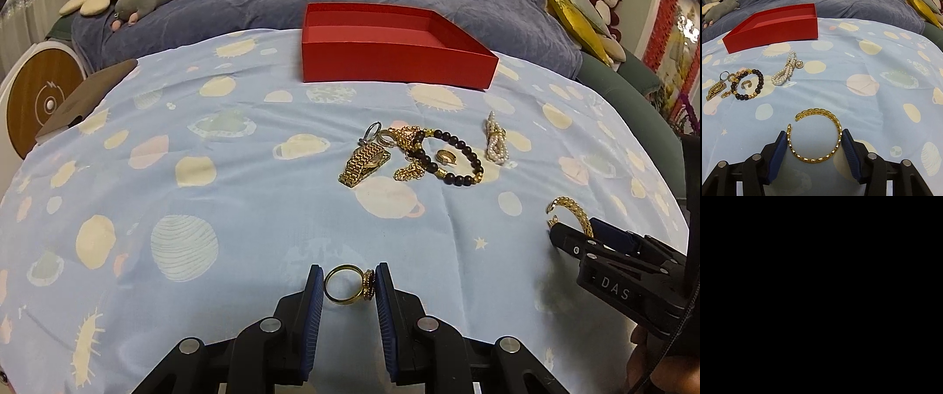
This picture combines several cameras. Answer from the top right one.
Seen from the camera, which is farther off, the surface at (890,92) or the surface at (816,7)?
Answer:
The surface at (816,7).
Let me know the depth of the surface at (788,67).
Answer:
180 mm.
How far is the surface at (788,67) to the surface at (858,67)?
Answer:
113 mm.
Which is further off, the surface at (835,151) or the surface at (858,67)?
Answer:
The surface at (858,67).
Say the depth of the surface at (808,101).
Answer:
152 mm.
